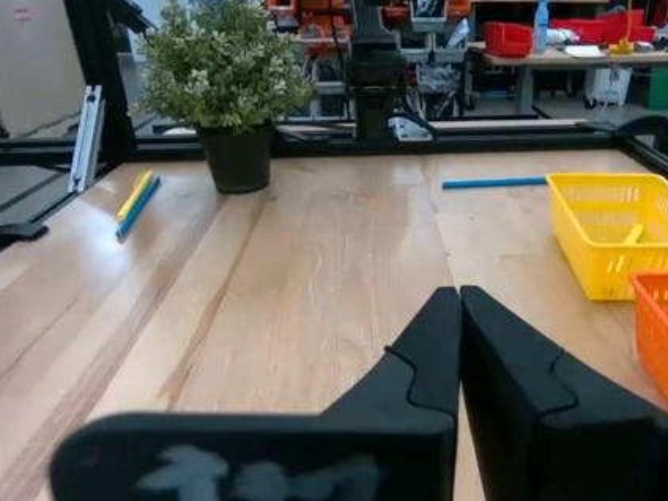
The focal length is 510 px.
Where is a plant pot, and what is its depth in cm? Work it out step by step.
Location: (238, 153)
Endpoints: (207, 160), (270, 158)
Size in pixels = √((270 - 207)² + (160 - 158)²) = 63 px
True size ≈ 7.1 cm
Depth = focal length × true size / size in pixels = 510 × 7.1 / 63 = 57.5 cm
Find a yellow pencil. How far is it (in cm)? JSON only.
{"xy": [144, 180], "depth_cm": 62.7}
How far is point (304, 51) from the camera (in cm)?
56.7
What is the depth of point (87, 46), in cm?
64.8
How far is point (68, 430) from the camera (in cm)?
28.4
